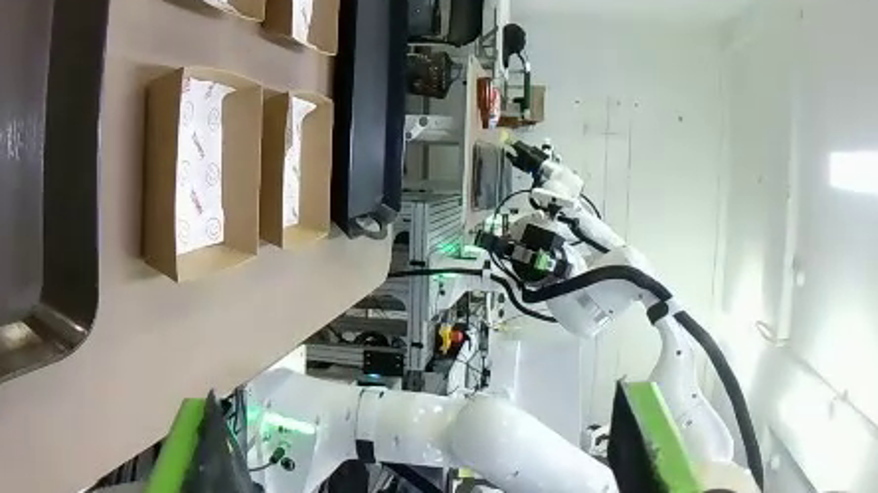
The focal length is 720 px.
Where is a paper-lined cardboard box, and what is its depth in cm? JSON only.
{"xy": [171, 250], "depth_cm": 44.7}
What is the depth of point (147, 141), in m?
0.460
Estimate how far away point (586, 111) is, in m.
4.778
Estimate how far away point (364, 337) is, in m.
2.500
